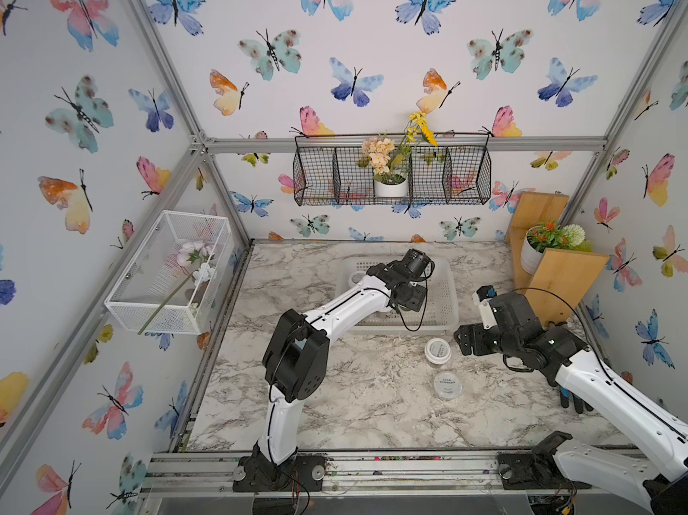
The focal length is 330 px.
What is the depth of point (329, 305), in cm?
56.6
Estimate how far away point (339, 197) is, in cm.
99.4
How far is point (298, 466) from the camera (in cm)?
75.5
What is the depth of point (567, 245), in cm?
91.8
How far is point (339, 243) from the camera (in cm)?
125.5
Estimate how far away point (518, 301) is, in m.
0.591
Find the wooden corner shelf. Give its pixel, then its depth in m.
(563, 279), 0.851 m
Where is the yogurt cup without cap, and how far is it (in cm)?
(448, 385), 83.5 cm
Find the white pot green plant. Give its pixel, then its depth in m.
(546, 235), 0.915 m
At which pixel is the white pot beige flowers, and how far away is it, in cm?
(390, 179), 94.0 cm
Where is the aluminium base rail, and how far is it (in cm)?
(421, 473), 76.6 cm
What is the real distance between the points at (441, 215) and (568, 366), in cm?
75.6
